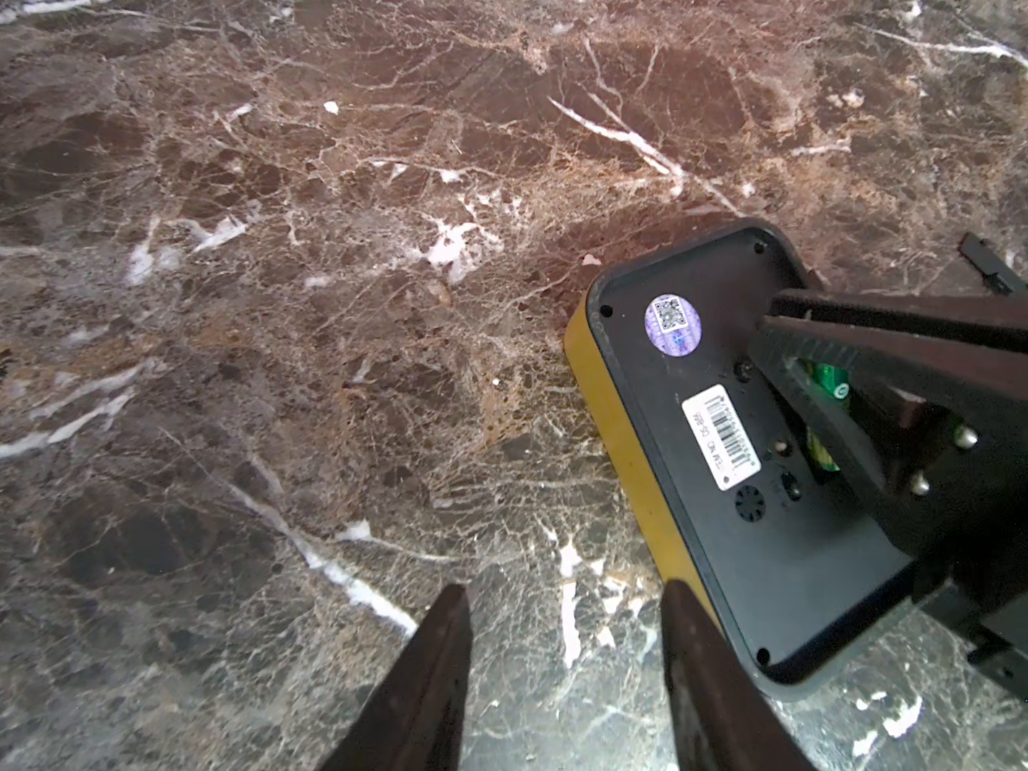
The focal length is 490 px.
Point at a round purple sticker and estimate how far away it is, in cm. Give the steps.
Pixel: (672, 319)
Edges: (652, 300), (693, 349)
Span in the image = sqrt((693 - 652)^2 + (349 - 300)^2) = 64 px
Physical span ≈ 2.3 cm
Depth = focal length * physical span / span in the image = 490 * 2.3 / 64 = 17.6 cm
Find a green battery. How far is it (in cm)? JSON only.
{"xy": [831, 388], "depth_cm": 17.4}
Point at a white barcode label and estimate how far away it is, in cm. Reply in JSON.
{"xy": [726, 445], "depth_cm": 17.7}
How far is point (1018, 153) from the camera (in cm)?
32.1
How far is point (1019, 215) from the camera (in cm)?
30.3
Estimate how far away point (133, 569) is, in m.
0.159
